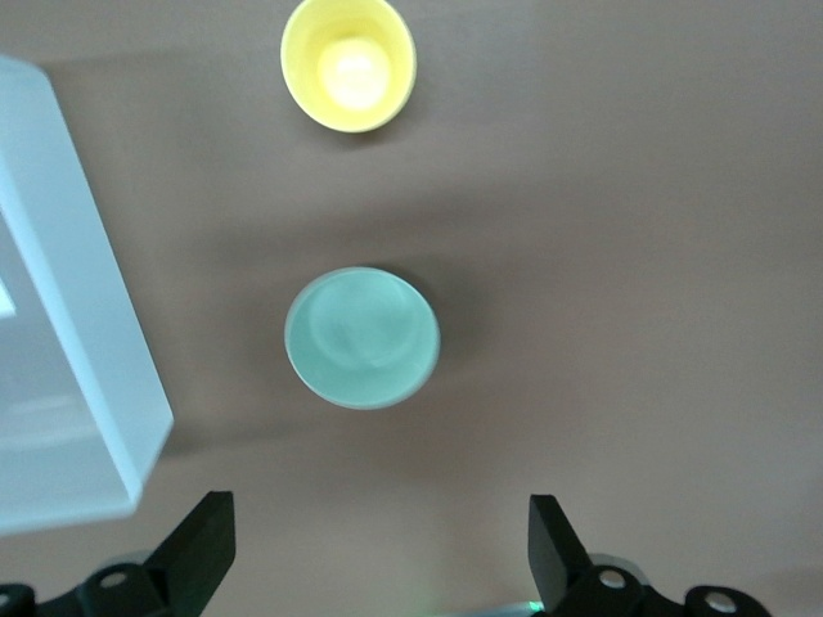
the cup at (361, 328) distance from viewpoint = 0.44 m
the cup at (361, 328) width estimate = 0.13 m
